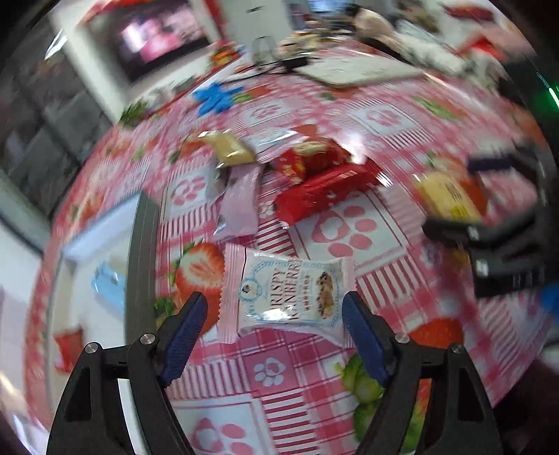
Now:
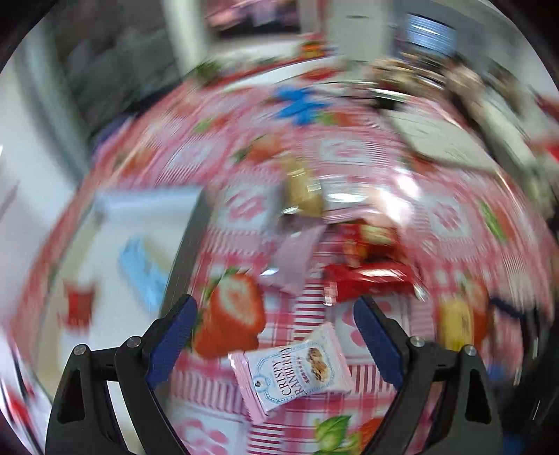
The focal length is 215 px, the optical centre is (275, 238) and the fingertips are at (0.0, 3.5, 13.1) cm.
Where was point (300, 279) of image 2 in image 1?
[252, 219]
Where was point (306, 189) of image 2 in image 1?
[231, 143]
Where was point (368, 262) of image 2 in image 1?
[312, 175]
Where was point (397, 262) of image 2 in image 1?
[345, 165]
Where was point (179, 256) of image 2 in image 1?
[132, 251]
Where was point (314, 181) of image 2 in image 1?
[239, 139]
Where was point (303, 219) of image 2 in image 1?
[238, 170]
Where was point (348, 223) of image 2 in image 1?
[282, 154]
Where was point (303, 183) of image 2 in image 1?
[227, 140]
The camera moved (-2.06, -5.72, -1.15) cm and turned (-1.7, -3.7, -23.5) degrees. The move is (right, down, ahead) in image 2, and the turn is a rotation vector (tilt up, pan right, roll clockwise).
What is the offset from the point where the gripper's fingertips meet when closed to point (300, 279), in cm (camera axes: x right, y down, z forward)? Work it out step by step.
Same point in image 1: (252, 219)
Lens distortion: small
Without the rotation = (252, 219) rotated by (1.7, 3.7, 23.5) degrees = (276, 208)
Parallax in y = 208 - 279 = -71 px
Pixels from centre = 208 - 238 = -30 px
Depth = (focal length * move down - pixels from centre * move ahead) / parallax = (215 * (-5.72) - (-30) * (-1.15)) / (-71) = (-1229.8 - 34.5) / (-71) = -1264.3 / (-71) = 17.8 cm
Right of the camera = (x - centre x) * depth / focal length = (300 - 275) * 17.8 / 215 = 2.1 cm
Down from the camera = (y - centre y) * depth / focal length = (279 - 238) * 17.8 / 215 = 3.4 cm
From the fingertips = (right, down, depth) - fingertips = (2.1, 3.4, 17.8) - (0.0, 3.5, 13.1) = (2.1, -0.1, 4.7) cm
Between the fingers? no
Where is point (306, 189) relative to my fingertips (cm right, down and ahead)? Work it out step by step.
Same point in image 1: (231, 143)
Lens distortion: too large to triangulate
Depth: about 21.2 cm
Right of the camera: about 3.1 cm
Down from the camera: about -5.0 cm
From the fingertips = (right, down, depth) - fingertips = (3.1, -5.0, 21.2) - (0.0, 3.5, 13.1) = (3.1, -8.5, 8.1) cm
Between the fingers? no
